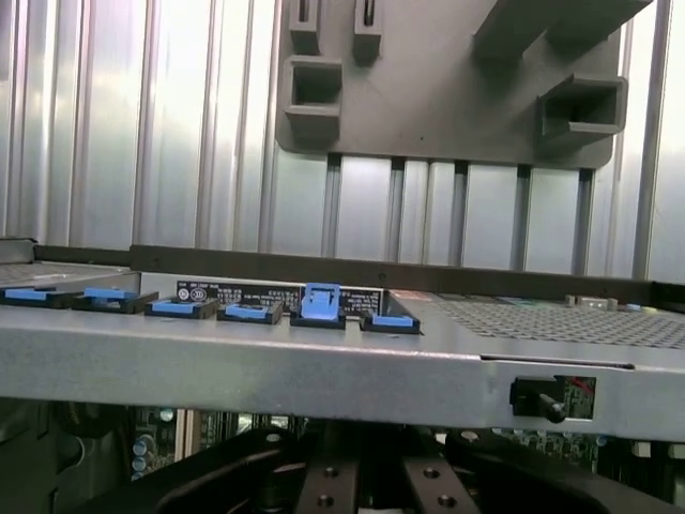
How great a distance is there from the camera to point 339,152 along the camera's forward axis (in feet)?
0.850

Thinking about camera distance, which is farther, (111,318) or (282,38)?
(282,38)

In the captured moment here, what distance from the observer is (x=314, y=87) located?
23.8 cm

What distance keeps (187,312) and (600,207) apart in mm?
260

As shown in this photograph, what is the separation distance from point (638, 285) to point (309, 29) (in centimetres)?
24.3

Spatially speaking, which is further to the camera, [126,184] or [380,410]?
[126,184]

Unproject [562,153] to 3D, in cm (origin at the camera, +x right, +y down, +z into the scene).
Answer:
(13.6, -6.7, 25.8)

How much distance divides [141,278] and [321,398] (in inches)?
7.56

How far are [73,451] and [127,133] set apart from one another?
18.2 centimetres

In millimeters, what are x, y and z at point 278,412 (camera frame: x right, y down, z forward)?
(-14, 34, 96)

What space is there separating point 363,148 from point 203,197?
0.104 metres

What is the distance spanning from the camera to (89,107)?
260mm

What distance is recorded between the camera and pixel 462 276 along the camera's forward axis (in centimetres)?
25.0

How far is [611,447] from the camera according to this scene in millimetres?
245

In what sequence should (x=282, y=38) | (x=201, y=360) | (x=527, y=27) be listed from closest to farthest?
(x=201, y=360)
(x=527, y=27)
(x=282, y=38)

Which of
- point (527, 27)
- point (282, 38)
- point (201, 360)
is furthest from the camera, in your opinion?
point (282, 38)

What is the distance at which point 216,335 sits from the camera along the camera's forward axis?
9.9 cm

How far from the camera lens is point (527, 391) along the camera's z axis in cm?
9.6

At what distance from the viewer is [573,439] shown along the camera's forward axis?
0.813 feet

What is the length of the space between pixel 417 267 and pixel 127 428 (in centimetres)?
19.4

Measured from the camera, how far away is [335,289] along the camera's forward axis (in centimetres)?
14.1

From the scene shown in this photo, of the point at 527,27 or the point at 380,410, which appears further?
the point at 527,27

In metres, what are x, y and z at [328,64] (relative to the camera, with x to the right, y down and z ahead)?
(-0.007, -0.103, 0.219)
